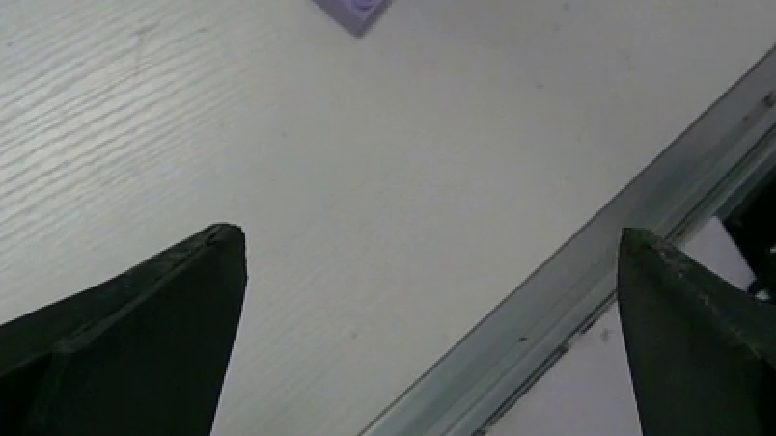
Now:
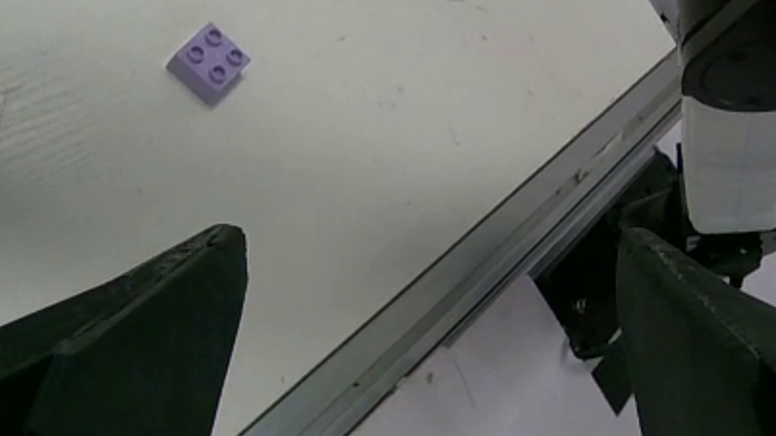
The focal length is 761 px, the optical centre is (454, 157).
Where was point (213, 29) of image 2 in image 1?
out of view
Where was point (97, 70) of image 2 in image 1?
[234, 2]
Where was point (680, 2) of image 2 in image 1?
moved
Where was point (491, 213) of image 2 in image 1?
[670, 145]
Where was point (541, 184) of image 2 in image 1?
[728, 110]
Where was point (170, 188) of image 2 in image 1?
[317, 129]
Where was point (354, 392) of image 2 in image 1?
[521, 350]
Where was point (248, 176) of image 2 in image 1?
[399, 113]
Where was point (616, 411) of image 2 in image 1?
out of view
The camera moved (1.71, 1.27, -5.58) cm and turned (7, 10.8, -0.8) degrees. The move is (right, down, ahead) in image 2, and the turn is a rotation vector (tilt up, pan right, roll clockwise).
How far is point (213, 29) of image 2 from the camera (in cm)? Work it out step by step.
In image 1: out of view, so can't triangulate
Estimated depth: about 43.1 cm
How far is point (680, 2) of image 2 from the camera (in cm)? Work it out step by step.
In image 1: it moved, so can't triangulate
Estimated depth: about 27.1 cm
